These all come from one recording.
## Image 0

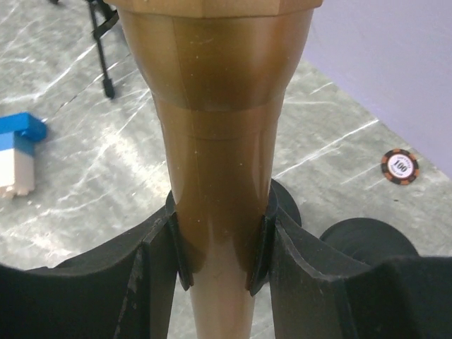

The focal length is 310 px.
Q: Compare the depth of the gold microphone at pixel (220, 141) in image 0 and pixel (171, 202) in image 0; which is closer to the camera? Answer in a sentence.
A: Between the gold microphone at pixel (220, 141) in image 0 and pixel (171, 202) in image 0, the one that comes first in depth is the gold microphone at pixel (220, 141) in image 0.
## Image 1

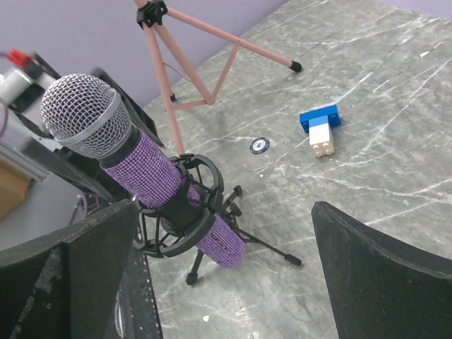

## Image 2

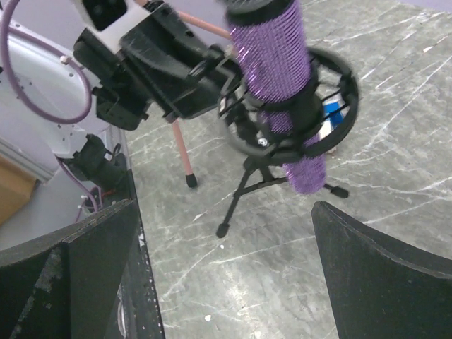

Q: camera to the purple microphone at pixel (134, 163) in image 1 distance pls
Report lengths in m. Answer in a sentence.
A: The distance between the camera and the purple microphone at pixel (134, 163) in image 1 comes out to 0.216 meters.
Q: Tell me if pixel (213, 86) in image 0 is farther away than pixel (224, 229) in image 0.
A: No
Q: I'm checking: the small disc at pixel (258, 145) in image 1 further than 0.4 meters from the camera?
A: Yes
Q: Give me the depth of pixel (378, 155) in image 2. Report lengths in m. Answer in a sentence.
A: Pixel (378, 155) in image 2 appears at a camera distance of 0.446 meters.
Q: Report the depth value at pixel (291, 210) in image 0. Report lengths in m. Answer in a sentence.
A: The z-distance from the camera to pixel (291, 210) in image 0 is 0.311 meters.
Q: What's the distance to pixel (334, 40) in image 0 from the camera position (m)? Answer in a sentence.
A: The range from the camera to pixel (334, 40) in image 0 is 0.322 meters.
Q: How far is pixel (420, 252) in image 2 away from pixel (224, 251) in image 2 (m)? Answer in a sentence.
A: The 3D distance between pixel (420, 252) in image 2 and pixel (224, 251) in image 2 comes to 0.420 meters.
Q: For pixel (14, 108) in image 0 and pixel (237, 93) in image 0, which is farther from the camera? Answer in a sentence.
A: Given pixel (14, 108) in image 0 and pixel (237, 93) in image 0, the farther one from the lens is pixel (14, 108) in image 0.
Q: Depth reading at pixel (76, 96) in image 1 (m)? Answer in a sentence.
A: Pixel (76, 96) in image 1 appears at a camera distance of 0.192 meters.
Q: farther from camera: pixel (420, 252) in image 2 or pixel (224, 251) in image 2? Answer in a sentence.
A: Comparing pixel (224, 251) in image 2 and pixel (420, 252) in image 2, the more distant object is pixel (224, 251) in image 2.
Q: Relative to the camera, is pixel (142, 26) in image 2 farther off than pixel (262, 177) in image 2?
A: No
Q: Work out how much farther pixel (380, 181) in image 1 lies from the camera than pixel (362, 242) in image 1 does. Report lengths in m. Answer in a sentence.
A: Along the optical axis, pixel (380, 181) in image 1 is offset behind pixel (362, 242) in image 1 by 0.338 meters.
